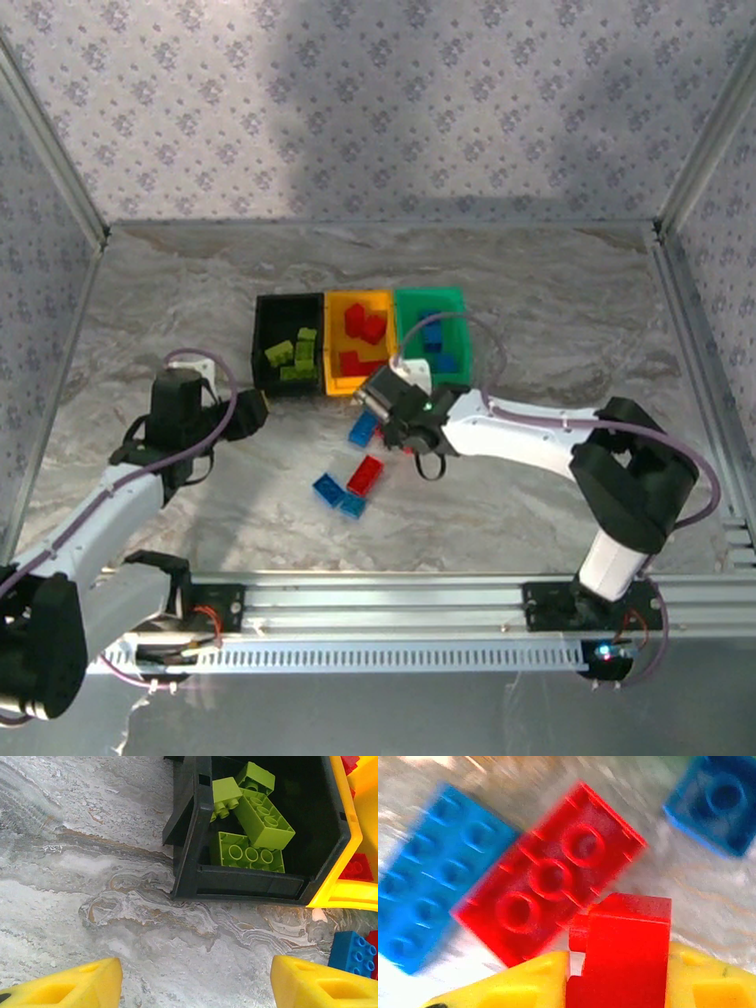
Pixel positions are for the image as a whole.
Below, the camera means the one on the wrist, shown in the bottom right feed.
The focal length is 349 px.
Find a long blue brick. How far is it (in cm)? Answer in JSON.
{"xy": [430, 875], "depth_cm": 12.2}
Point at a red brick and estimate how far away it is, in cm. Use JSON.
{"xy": [550, 869], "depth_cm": 12.2}
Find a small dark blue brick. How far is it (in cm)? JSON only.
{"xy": [725, 796], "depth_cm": 12.2}
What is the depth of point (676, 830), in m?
0.140
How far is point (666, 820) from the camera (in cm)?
14.0
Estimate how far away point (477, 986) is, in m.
0.071
